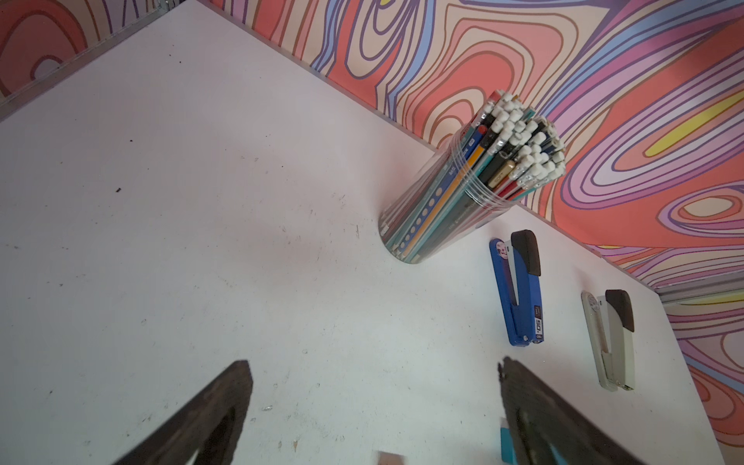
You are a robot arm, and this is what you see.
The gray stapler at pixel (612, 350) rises 5.5 cm from the table.
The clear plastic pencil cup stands 14.5 cm high.
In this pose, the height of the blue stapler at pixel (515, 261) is 5.6 cm.
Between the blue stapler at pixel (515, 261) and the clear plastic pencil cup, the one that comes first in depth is the clear plastic pencil cup.
